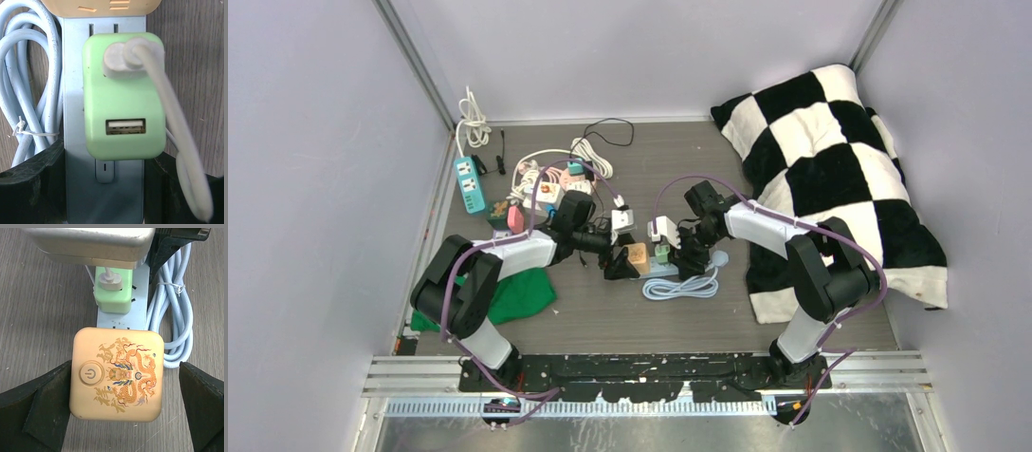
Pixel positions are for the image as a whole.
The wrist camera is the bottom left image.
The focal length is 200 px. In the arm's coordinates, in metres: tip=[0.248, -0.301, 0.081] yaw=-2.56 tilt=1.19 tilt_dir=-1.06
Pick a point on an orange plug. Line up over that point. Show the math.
Orange plug: at (116, 373)
Going straight down, the gripper lands at: (128, 365)
Offset right in the picture ≈ -0.012 m
Offset up in the picture ≈ -0.013 m
Picture right, in the arm's axes = (cos(yaw), sin(yaw)) = (cos(-2.56), sin(-2.56)) = (-0.836, -0.549)
Picture up, in the arm's axes = (-sin(yaw), cos(yaw)) = (0.549, -0.836)
Move = offset right * picture right + offset up * picture up = -0.012 * (-0.836, -0.549) + (-0.013) * (0.549, -0.836) = (0.003, 0.017) m
Target = tip + move = (0.248, -0.301) + (0.003, 0.017) = (0.251, -0.284) m
Distance to move = sqrt(0.003^2 + 0.017^2) = 0.017 m
Lined up before the move (within 0.02 m)? 0.017 < 0.02, so yes
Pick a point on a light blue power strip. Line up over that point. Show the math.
Light blue power strip: at (140, 288)
Going straight down, the gripper lands at: (128, 365)
Offset right in the picture ≈ 0.011 m
Offset up in the picture ≈ 0.067 m
Picture right, in the arm's axes = (cos(yaw), sin(yaw)) = (cos(-2.56), sin(-2.56)) = (-0.836, -0.549)
Picture up, in the arm's axes = (-sin(yaw), cos(yaw)) = (0.549, -0.836)
Move = offset right * picture right + offset up * picture up = 0.011 * (-0.836, -0.549) + 0.067 * (0.549, -0.836) = (0.028, -0.062) m
Target = tip + move = (0.248, -0.301) + (0.028, -0.062) = (0.276, -0.363) m
Distance to move = sqrt(0.028^2 + (-0.062)^2) = 0.068 m
Lined up before the move (within 0.02 m)? 0.068 >= 0.02, so no
